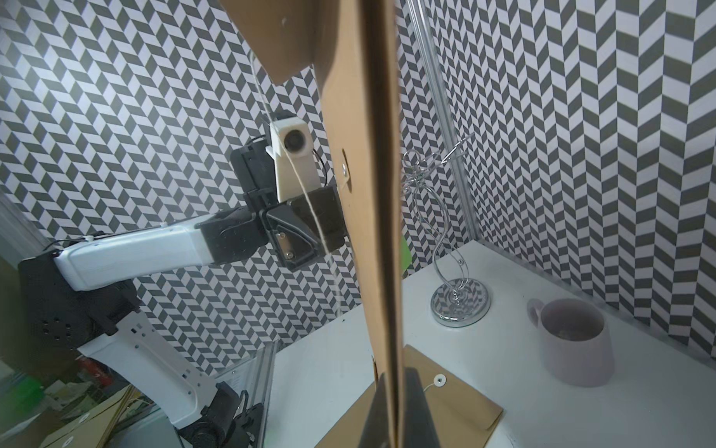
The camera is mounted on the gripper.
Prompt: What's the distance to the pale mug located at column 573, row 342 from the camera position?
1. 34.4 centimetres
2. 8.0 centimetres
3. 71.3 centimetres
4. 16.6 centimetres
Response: 1.

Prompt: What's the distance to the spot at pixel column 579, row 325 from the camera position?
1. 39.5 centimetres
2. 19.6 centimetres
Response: 1.

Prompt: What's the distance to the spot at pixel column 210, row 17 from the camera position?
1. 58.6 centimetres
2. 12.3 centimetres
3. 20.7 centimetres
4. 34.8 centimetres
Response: 1.

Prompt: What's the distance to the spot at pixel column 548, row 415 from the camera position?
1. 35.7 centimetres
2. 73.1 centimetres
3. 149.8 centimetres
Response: 1.

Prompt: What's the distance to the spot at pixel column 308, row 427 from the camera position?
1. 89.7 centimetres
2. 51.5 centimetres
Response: 2.

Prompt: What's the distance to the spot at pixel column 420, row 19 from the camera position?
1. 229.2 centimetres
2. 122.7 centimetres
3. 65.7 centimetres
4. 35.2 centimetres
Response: 3.

